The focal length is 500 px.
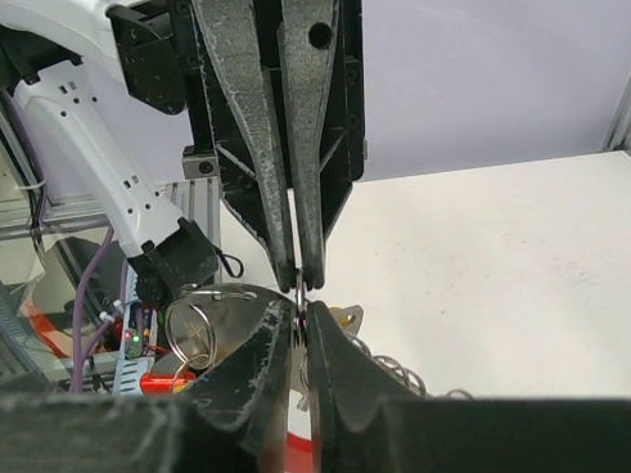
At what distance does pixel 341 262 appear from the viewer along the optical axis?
2.278 feet

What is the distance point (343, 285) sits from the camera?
66.1 centimetres

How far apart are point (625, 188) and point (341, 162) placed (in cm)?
76.8

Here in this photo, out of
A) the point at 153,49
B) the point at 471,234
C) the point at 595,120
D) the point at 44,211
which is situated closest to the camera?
the point at 153,49

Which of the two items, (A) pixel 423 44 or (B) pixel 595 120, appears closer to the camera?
(A) pixel 423 44

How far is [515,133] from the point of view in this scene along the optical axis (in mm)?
892

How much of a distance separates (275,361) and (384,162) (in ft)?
2.701

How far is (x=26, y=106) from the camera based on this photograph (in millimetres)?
463

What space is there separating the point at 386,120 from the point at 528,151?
0.945 feet

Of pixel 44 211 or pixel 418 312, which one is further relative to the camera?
pixel 44 211

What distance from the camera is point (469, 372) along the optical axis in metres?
0.556

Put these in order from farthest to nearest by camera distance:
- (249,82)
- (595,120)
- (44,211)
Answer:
1. (595,120)
2. (44,211)
3. (249,82)

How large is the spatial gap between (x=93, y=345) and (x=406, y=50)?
0.602 metres

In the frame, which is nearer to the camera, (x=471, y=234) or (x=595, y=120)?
(x=471, y=234)

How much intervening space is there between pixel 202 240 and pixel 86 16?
0.259 meters

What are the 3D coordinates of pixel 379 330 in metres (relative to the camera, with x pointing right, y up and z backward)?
(0.077, -0.114, -0.603)

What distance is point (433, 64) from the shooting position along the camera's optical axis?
2.582ft

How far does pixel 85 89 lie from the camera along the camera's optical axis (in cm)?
48.1

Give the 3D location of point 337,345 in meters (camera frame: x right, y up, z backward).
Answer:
(0.005, -0.023, -0.105)

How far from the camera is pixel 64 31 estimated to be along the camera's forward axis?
0.363 m

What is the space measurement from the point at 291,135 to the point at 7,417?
0.435ft

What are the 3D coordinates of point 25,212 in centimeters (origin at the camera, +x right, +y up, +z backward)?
(-48.1, 3.9, -81.2)

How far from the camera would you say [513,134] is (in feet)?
2.926
